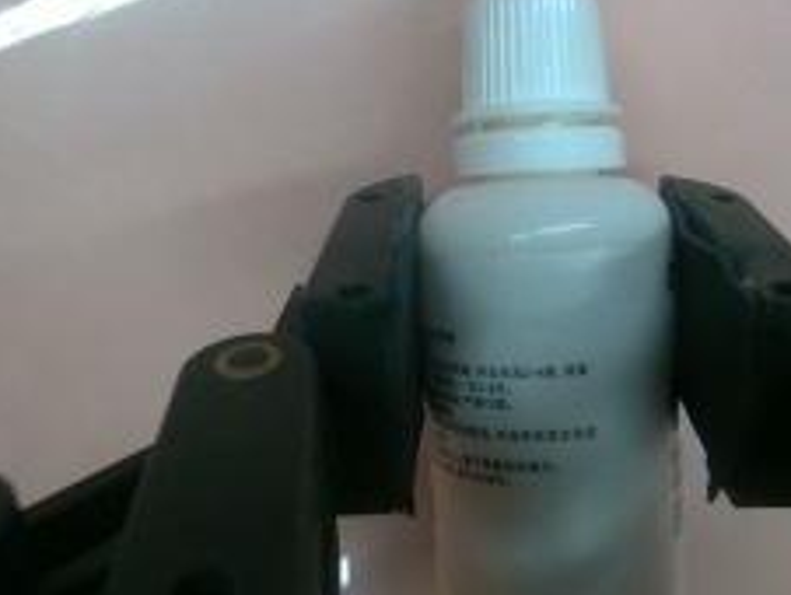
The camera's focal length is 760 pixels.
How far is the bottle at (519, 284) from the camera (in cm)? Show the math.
Physical size ≈ 2.6 cm
Opposite edges: (421, 288), (666, 279)
Size in pixels = √((666 - 421)² + (288 - 279)²) = 245 px
Distance from the camera = focal length · physical size / size in pixels = 760 · 2.6 / 245 = 8.1 cm
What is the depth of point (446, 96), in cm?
10.6
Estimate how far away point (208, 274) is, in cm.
10.7
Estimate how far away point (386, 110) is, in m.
0.106
